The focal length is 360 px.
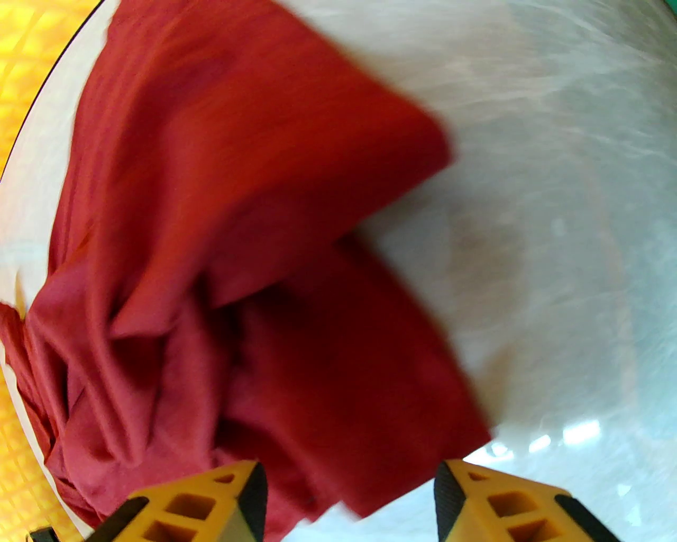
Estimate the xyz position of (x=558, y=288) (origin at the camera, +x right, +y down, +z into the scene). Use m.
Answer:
(0.062, 0.000, 0.086)

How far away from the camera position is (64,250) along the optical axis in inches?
6.51

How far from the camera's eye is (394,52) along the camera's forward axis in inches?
3.58

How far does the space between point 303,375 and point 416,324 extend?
36 millimetres

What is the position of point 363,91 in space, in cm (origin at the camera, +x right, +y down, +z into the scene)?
(0.8, -5.8, 9.2)

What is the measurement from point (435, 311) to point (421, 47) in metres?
0.082

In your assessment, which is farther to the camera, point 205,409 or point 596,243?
point 205,409

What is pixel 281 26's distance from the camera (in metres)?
0.098

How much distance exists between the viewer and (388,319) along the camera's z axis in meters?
0.100

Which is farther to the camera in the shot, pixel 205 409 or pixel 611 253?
pixel 205 409

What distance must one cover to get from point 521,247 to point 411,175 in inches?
1.43

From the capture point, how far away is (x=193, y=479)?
0.071 meters

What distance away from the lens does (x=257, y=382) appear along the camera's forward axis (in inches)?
4.08

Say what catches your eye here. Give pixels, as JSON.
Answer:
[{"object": "shirt", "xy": [238, 264]}]

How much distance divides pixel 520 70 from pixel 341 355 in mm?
102

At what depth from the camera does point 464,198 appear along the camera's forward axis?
0.304 ft

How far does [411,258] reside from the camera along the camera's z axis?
101mm
